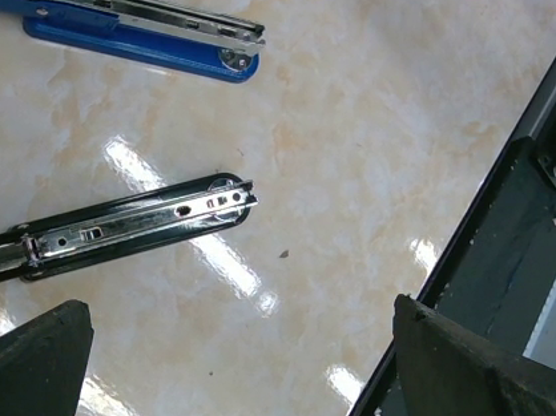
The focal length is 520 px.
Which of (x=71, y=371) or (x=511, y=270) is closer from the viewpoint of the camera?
(x=71, y=371)

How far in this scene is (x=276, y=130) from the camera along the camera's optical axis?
0.380 metres

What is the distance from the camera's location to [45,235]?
0.257m

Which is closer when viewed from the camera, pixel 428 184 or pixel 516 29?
pixel 428 184

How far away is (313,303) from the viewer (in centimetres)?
37.7

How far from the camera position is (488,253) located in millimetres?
492

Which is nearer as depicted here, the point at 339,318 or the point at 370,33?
the point at 339,318

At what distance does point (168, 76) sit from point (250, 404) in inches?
8.75

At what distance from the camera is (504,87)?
21.54 inches

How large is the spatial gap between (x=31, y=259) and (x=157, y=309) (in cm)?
8.6

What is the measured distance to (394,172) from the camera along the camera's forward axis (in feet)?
1.451

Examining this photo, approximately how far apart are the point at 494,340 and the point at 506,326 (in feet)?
0.073

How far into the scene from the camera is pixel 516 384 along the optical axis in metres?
0.084

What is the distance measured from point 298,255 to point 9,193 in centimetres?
19.6

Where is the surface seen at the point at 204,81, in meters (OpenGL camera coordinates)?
(-0.050, 0.084, -0.353)

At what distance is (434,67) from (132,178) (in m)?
0.309

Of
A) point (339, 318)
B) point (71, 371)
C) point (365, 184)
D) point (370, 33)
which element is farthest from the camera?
point (370, 33)

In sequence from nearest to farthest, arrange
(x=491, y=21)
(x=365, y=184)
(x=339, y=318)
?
(x=339, y=318) → (x=365, y=184) → (x=491, y=21)

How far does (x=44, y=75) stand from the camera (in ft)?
0.963

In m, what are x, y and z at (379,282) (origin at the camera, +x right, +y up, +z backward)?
(0.080, -0.059, -0.417)

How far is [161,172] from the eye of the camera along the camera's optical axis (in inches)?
12.81

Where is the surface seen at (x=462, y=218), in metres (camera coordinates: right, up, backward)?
(0.165, -0.010, -0.483)

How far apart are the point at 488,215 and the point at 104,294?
364 mm
